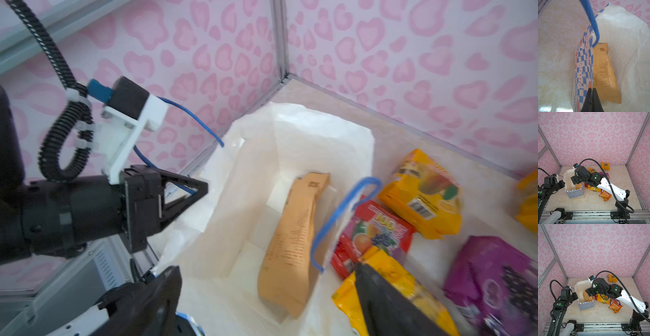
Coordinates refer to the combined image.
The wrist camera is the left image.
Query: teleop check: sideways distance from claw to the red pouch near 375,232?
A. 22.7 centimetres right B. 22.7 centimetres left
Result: A.
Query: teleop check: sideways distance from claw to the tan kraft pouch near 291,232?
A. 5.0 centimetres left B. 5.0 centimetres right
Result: B.
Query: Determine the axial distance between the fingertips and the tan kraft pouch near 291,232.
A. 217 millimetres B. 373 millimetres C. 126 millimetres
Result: A.
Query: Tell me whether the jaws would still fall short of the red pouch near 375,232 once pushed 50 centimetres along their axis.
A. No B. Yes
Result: A.
